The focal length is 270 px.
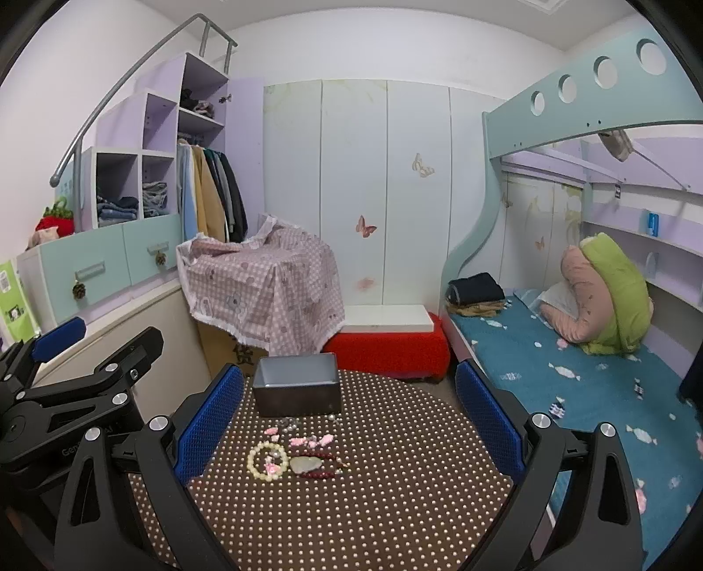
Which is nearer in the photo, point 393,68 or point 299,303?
point 299,303

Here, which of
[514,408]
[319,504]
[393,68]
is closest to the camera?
[514,408]

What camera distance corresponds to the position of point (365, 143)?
1451 mm

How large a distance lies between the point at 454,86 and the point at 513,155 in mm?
584

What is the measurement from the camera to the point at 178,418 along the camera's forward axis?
2.75 inches

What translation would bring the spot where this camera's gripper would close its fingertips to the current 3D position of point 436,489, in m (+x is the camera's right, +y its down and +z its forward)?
(0.115, 0.219, 0.140)

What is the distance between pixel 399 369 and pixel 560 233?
4.904ft

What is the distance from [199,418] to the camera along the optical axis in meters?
0.073

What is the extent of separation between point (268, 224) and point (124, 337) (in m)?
1.032

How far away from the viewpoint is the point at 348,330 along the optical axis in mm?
1491

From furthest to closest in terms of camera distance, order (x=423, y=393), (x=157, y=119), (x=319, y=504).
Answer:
(x=157, y=119)
(x=423, y=393)
(x=319, y=504)

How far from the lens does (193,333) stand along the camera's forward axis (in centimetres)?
106.8

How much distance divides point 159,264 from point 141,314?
0.939 ft

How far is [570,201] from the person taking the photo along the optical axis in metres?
1.376

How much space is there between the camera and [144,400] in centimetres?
71.8

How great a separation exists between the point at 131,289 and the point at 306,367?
848mm

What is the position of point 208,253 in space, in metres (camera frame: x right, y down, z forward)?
(-0.620, -0.178, 1.098)

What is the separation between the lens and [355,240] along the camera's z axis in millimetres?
1648

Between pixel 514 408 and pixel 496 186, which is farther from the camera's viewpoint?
pixel 496 186

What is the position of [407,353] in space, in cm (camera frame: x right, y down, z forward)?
(33.9, 33.5, 145.9)

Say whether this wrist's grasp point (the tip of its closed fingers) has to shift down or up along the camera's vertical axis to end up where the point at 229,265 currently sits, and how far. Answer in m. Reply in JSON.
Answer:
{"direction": "up", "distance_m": 0.142}

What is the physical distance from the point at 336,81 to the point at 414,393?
1737mm

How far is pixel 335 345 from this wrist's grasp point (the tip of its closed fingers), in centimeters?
135.8

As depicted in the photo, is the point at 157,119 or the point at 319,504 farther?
the point at 157,119

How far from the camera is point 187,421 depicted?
0.228 ft

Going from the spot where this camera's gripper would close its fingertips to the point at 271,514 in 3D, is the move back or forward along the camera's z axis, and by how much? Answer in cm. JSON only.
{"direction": "forward", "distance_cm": 11.2}

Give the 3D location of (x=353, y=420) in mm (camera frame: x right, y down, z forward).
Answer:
(11, 210, 416)
